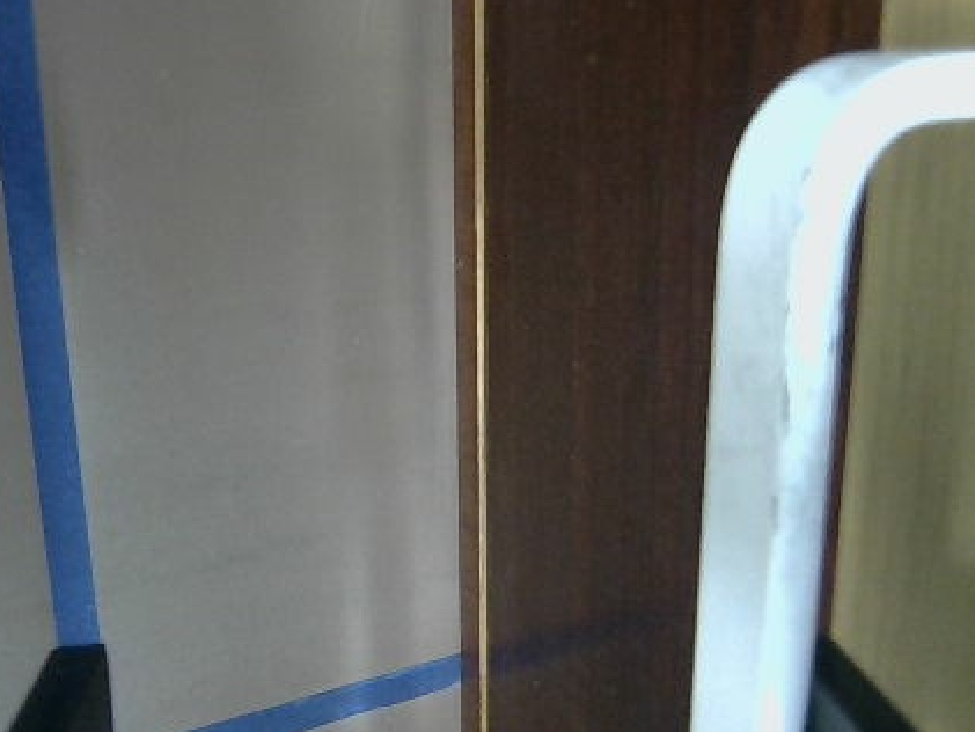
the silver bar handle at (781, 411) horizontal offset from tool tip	right by 0.036 metres
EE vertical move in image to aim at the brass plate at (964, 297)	up
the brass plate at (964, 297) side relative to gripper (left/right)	right
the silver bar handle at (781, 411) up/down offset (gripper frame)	up by 0.047 metres
